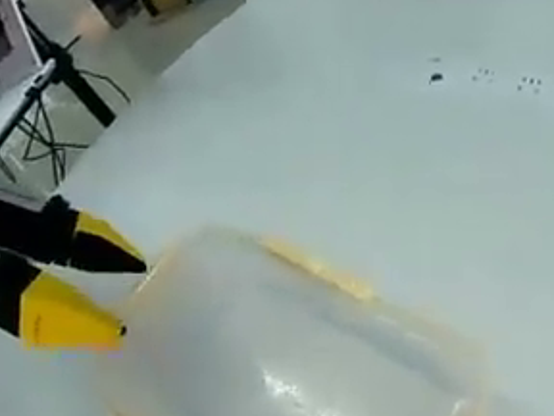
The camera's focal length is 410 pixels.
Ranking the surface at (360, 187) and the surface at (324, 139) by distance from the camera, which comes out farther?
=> The surface at (324, 139).
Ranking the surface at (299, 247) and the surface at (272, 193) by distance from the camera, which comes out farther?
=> The surface at (272, 193).
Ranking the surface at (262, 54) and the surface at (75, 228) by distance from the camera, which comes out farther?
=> The surface at (262, 54).
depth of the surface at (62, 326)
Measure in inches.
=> 5.5 inches.
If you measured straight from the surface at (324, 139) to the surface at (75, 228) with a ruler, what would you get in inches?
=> 8.2 inches.
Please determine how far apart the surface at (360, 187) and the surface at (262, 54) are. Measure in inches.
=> 12.0 inches.
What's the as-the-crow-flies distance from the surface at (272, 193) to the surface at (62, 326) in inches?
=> 8.0 inches.
